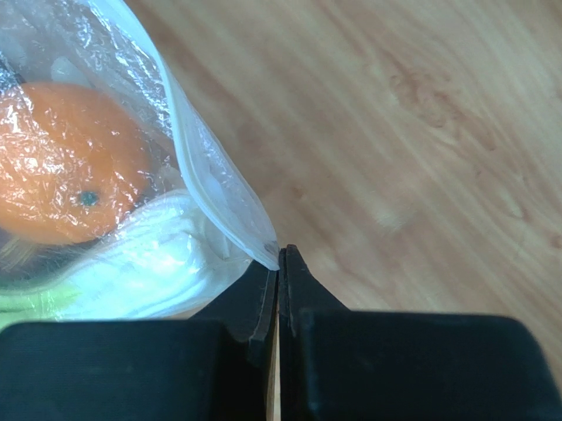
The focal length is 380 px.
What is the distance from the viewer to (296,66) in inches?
9.79

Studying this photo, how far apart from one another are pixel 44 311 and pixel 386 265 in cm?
20.6

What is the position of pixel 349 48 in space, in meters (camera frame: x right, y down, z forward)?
(0.045, -0.106, 0.246)

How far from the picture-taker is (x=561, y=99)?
24.6 cm

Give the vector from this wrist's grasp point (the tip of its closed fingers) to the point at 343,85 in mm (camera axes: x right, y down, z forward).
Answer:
(44, -100, 100)

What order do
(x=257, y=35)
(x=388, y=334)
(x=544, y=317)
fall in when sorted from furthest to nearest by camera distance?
(x=544, y=317) → (x=257, y=35) → (x=388, y=334)

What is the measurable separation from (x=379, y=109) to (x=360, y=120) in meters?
0.014

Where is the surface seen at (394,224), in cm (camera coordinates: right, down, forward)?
(7.8, 1.0, 26.2)

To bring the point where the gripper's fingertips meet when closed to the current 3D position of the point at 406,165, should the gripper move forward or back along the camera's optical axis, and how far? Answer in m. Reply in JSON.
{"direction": "forward", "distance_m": 0.106}

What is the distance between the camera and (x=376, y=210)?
261 mm

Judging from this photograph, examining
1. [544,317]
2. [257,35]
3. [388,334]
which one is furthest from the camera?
[544,317]

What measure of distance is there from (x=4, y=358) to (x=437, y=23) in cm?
27.8

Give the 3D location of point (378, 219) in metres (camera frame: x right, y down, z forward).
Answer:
(0.067, 0.006, 0.262)

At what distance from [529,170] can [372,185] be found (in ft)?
0.348

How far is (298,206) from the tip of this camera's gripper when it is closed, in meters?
0.115

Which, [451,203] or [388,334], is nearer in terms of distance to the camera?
[388,334]

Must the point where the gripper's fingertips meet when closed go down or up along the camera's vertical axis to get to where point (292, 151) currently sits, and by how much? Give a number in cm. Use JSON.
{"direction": "up", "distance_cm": 5.7}

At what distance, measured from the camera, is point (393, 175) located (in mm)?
257

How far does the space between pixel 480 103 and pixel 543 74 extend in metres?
0.043

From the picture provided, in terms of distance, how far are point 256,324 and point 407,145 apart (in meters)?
0.212

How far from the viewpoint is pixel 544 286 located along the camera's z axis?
0.265 meters

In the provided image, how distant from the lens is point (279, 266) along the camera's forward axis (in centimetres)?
11.8

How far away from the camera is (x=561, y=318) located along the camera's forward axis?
268 mm

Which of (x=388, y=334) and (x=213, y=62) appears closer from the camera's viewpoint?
(x=388, y=334)

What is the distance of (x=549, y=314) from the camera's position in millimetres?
268

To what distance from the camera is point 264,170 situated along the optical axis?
259 mm
